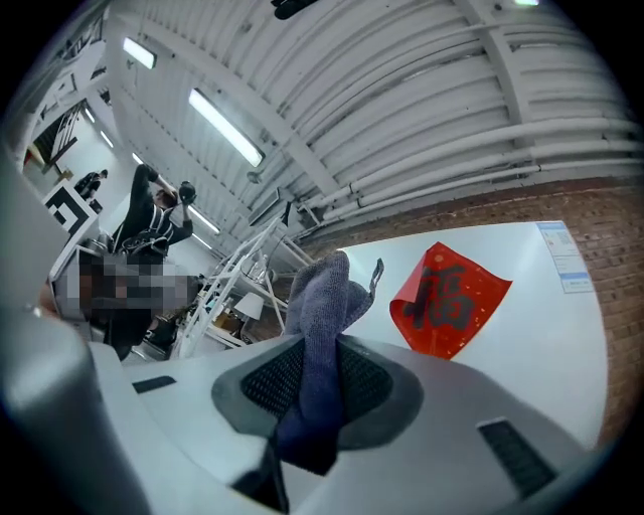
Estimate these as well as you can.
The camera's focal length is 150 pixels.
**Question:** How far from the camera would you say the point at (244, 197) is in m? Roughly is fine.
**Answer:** 2.6 metres

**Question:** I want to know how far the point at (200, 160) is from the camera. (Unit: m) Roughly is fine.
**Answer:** 2.1 metres

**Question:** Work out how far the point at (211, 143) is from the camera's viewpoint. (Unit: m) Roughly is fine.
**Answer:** 1.7 metres

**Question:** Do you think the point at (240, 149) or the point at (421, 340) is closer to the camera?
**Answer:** the point at (421, 340)

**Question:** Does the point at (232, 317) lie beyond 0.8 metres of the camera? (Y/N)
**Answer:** Y

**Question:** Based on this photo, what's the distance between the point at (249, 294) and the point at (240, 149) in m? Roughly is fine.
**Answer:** 1.5 metres

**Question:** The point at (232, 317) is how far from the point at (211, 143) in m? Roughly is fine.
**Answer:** 2.6 metres

